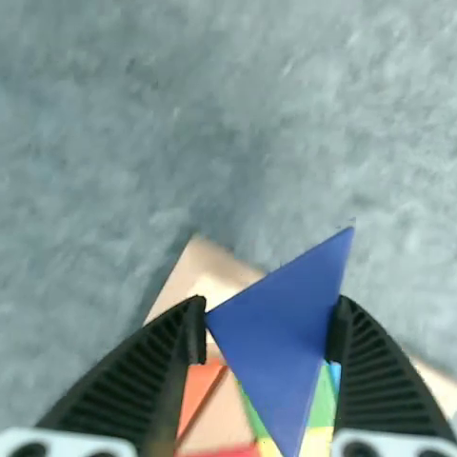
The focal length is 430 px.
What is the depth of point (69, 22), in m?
0.160
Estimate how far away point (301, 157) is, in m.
0.162
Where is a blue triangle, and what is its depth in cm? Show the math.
Position in the image: (284, 329)
Opposite edges: (206, 316), (324, 343)
Apparent span = √((324 - 206)² + (343 - 316)²) = 121 px
True span ≈ 3.3 cm
Distance from the camera = focal length · true span / apparent span = 430 · 3.3 / 121 = 11.7 cm
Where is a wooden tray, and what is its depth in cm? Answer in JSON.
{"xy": [201, 270], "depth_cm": 16.4}
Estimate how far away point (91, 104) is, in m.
0.164
